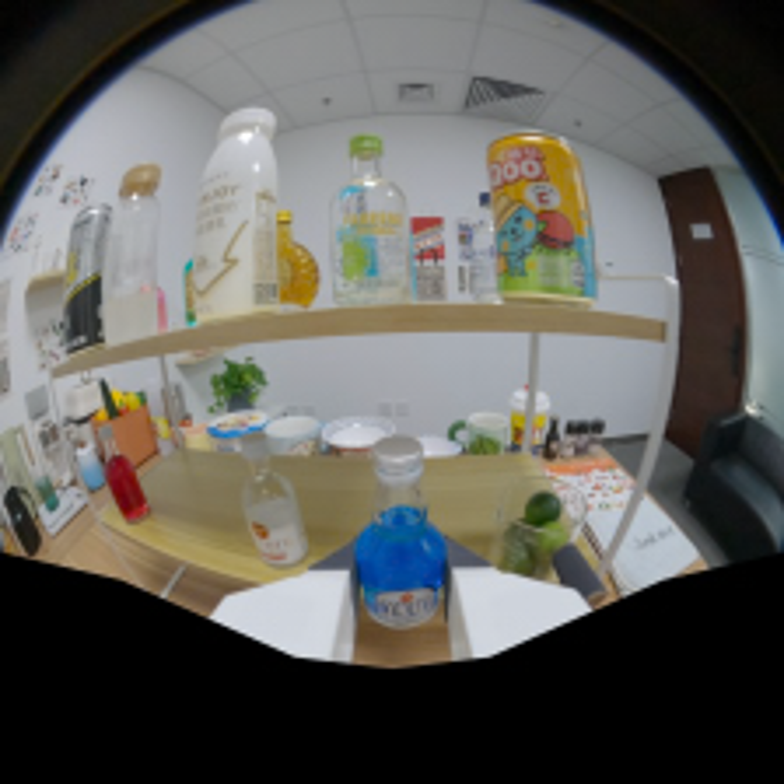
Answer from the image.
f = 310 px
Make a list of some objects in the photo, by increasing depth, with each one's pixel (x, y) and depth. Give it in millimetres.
1. yellow drink can: [537, 190], 104 mm
2. clear glass bottle: [369, 211], 121 mm
3. white bottle: [236, 208], 124 mm
4. clear glass bottle: [271, 509], 169 mm
5. glass of limes: [537, 519], 171 mm
6. clear glass bottle: [484, 285], 213 mm
7. clear glass bottle: [299, 274], 232 mm
8. clear glass bottle: [596, 432], 583 mm
9. clear glass bottle: [568, 446], 598 mm
10. green potted plant: [236, 386], 1320 mm

